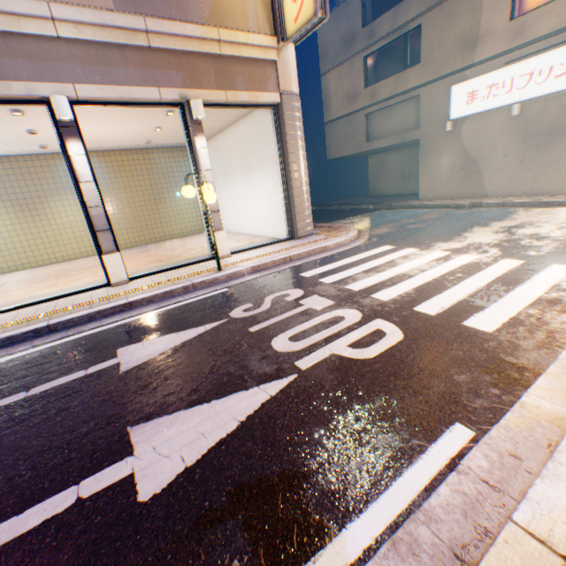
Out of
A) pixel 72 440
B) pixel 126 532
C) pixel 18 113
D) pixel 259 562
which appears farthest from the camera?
pixel 18 113

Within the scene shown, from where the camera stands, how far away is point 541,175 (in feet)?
38.5

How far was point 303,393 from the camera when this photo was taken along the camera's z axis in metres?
2.94

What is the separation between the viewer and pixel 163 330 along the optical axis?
16.0 ft

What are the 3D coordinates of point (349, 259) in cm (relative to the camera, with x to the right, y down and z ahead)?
(176, -62, 747)

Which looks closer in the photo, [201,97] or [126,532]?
[126,532]

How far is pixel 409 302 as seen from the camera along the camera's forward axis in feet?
15.1

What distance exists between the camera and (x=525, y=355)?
3.03 meters

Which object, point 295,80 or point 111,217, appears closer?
point 295,80

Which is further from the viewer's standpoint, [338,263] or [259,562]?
[338,263]

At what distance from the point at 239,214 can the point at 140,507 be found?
1233cm

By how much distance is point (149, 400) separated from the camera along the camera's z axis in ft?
10.4

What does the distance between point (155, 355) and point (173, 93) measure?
260 inches

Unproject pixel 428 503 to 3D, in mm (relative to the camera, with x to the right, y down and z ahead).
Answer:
(932, 1413, 1812)

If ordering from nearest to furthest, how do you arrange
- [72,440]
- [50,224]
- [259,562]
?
[259,562] < [72,440] < [50,224]

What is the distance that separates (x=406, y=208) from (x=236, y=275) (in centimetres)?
1208

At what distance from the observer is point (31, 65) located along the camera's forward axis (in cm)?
569

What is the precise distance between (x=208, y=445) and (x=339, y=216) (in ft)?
50.5

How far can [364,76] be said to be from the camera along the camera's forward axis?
17.2 metres

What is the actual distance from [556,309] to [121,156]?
15.6 metres

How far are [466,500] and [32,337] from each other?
6.73 m

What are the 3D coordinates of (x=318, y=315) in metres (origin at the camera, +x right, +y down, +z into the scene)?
(0.58, 0.53, 4.61)

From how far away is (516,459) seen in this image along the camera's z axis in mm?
1993
